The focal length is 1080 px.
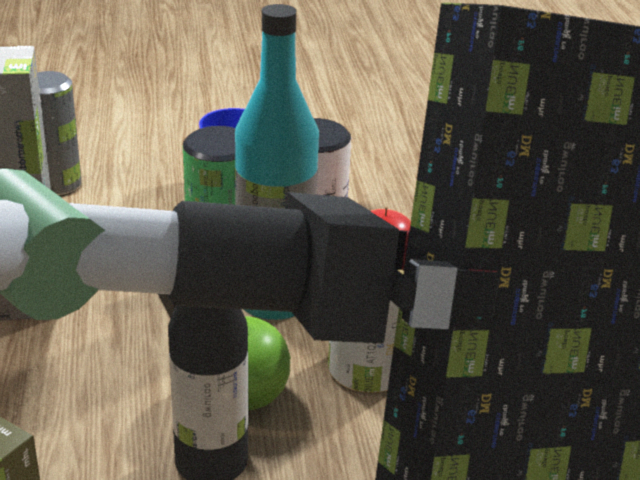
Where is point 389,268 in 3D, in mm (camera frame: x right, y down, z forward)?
(34, 14, 528)

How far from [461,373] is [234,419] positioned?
323mm

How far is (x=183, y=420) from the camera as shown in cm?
83.3

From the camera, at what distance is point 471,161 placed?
53.3 cm

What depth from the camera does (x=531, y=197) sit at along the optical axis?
548mm

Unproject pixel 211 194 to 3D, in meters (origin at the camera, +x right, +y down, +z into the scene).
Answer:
(-0.112, -0.047, 1.113)

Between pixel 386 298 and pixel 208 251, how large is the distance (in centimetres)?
9.0

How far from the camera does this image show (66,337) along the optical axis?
1.014 metres

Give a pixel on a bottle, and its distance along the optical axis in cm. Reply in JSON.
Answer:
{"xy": [209, 391], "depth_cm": 80.9}

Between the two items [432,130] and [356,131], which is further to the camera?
[356,131]

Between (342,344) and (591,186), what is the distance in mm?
416

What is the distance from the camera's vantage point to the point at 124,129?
4.487 ft

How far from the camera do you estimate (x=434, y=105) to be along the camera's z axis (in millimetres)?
564

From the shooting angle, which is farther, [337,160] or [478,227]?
[337,160]

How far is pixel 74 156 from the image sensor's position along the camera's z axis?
1211 mm

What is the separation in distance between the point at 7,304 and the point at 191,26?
0.752m

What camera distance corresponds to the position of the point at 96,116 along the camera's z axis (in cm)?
139.5

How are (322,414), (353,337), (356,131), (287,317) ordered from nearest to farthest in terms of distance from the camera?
(353,337) → (322,414) → (287,317) → (356,131)
